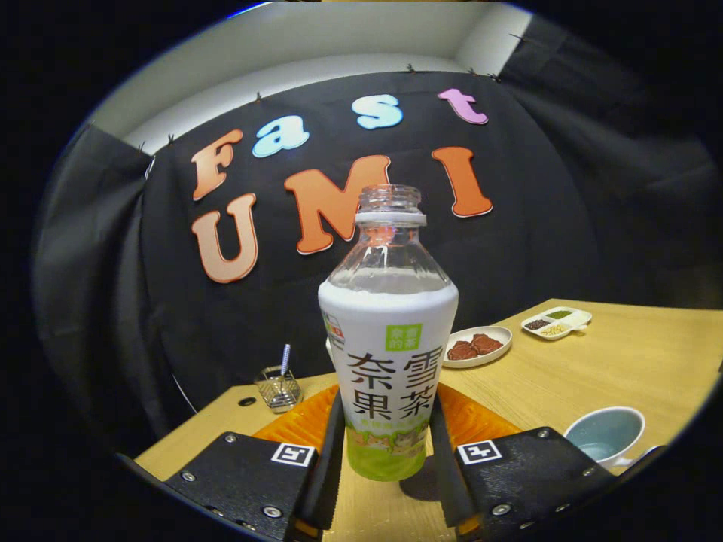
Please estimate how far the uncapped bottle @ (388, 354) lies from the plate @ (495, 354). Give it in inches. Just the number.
16.0

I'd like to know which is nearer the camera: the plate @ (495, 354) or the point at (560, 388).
point at (560, 388)

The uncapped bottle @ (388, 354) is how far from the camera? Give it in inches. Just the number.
3.4

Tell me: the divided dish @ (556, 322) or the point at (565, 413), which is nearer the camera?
point at (565, 413)

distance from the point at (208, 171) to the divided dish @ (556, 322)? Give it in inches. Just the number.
47.6

